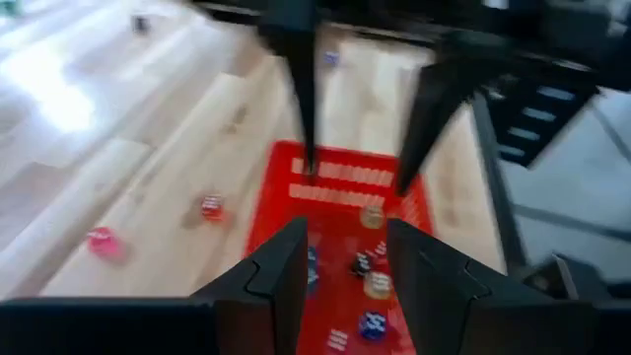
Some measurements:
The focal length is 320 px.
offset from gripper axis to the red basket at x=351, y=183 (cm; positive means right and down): [1.7, 3.6]
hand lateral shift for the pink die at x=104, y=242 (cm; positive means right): -15.8
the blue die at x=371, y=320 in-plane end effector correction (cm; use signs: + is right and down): [2.3, 9.7]
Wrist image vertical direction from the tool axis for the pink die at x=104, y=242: down
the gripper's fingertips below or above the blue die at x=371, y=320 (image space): above
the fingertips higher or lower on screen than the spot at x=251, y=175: lower
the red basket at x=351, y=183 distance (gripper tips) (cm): 15.0
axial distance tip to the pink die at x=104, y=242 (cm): 9.4
